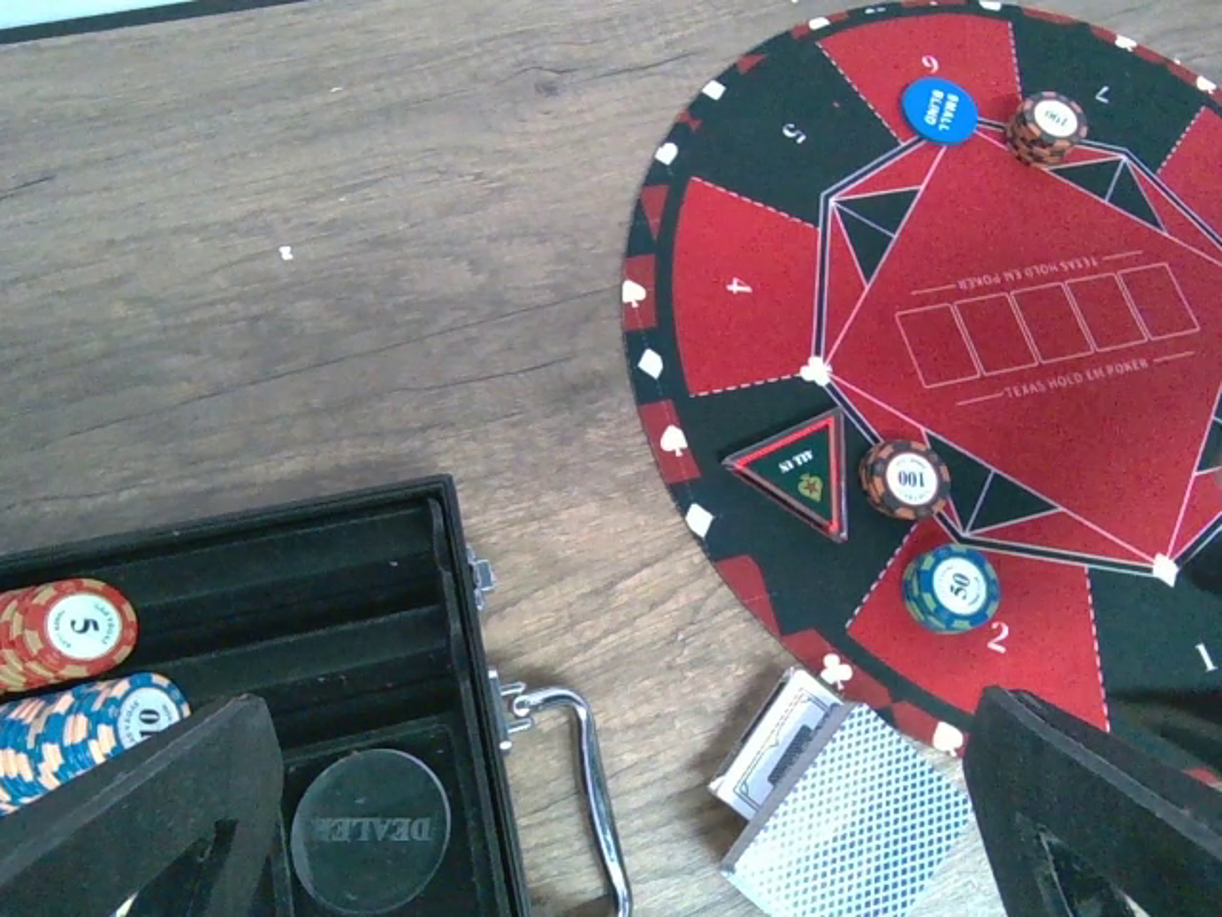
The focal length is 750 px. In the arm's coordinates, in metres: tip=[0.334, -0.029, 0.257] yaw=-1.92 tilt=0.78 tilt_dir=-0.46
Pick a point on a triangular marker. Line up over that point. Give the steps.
Triangular marker: at (795, 467)
Where the gripper would land: (560, 730)
Gap right in the picture ≈ 0.114 m
Gap up in the picture ≈ 0.123 m
Picture right, in the arm's axes = (cos(yaw), sin(yaw)) = (cos(-1.92), sin(-1.92)) = (-0.342, -0.940)
Picture up, in the arm's axes = (-sin(yaw), cos(yaw)) = (0.940, -0.342)
Move = gap right × picture right + gap up × picture up = 0.114 × (-0.342, -0.940) + 0.123 × (0.940, -0.342) = (0.077, -0.149) m
New position = tip + move = (0.334, -0.029) + (0.077, -0.149) = (0.411, -0.178) m
Length of the move = √(0.077² + (-0.149)²) = 0.168 m
Already lined up (within 0.02 m)? 0.168 ≥ 0.02, so no
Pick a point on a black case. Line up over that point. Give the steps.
Black case: at (329, 606)
Where the gripper would land: (560, 730)
Gap right in the picture ≈ -0.102 m
Gap up in the picture ≈ 0.051 m
Picture right, in the arm's axes = (cos(yaw), sin(yaw)) = (cos(-1.92), sin(-1.92)) = (-0.342, -0.940)
Picture up, in the arm's axes = (-sin(yaw), cos(yaw)) = (0.940, -0.342)
Move = gap right × picture right + gap up × picture up = -0.102 × (-0.342, -0.940) + 0.051 × (0.940, -0.342) = (0.083, 0.078) m
New position = tip + move = (0.334, -0.029) + (0.083, 0.078) = (0.417, 0.049) m
Length of the move = √(0.083² + 0.078²) = 0.114 m
Already lined up (within 0.02 m)? 0.114 ≥ 0.02, so no
